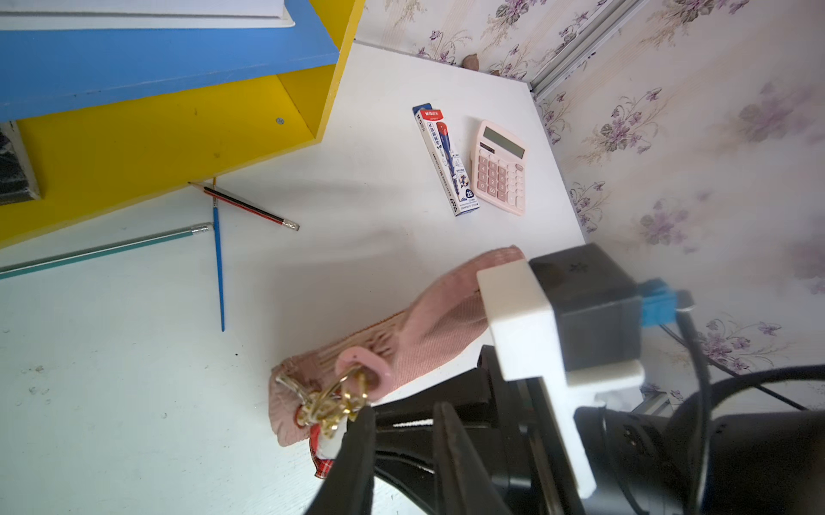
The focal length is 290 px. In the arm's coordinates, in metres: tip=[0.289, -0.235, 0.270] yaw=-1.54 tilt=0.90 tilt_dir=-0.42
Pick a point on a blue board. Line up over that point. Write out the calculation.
Blue board: pixel (67, 70)
Spot straight below the gripper: (292, 375)
Gap right in the picture ≈ -0.171 m
Gap up in the picture ≈ 0.177 m
Picture right, in the arm's axes = (cos(yaw), sin(yaw)) = (cos(-1.54), sin(-1.54)) = (0.031, -1.000)
Picture up, in the arm's axes = (-sin(yaw), cos(yaw)) = (1.000, 0.031)
Move = gap right · picture right + gap up · picture up = -0.171 · (0.031, -1.000) + 0.177 · (1.000, 0.031) = (0.172, 0.176) m
Goal = tip + move = (0.289, -0.235) + (0.172, 0.176) = (0.461, -0.059) m
Distance to move = √(0.172² + 0.176²) = 0.246 m
Already lined up (within 0.02 m)? 0.246 ≥ 0.02, so no
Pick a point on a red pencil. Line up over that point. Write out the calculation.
Red pencil: pixel (207, 190)
Spot straight below the gripper: (292, 375)
Gap right in the picture ≈ -0.108 m
Gap up in the picture ≈ 0.180 m
Picture right, in the arm's axes = (cos(yaw), sin(yaw)) = (cos(-1.54), sin(-1.54)) = (0.031, -1.000)
Picture up, in the arm's axes = (-sin(yaw), cos(yaw)) = (1.000, 0.031)
Move = gap right · picture right + gap up · picture up = -0.108 · (0.031, -1.000) + 0.180 · (1.000, 0.031) = (0.177, 0.114) m
Goal = tip + move = (0.289, -0.235) + (0.177, 0.114) = (0.466, -0.121) m
Distance to move = √(0.177² + 0.114²) = 0.211 m
Already lined up (within 0.02 m)? 0.211 ≥ 0.02, so no
